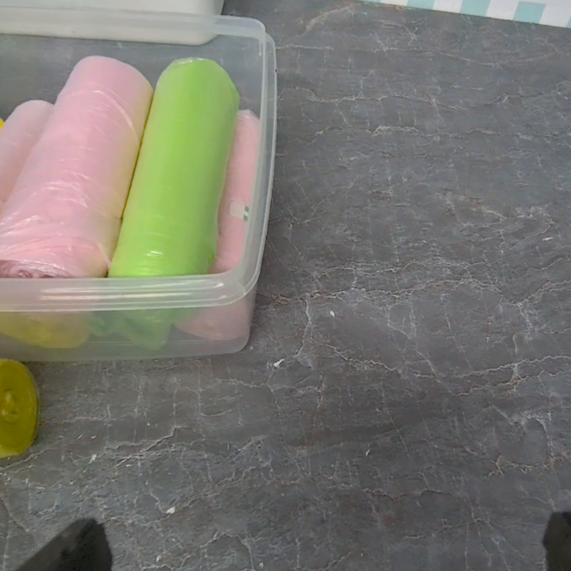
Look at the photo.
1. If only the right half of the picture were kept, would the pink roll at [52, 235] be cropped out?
Yes.
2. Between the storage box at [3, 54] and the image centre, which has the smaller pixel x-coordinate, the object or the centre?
The object.
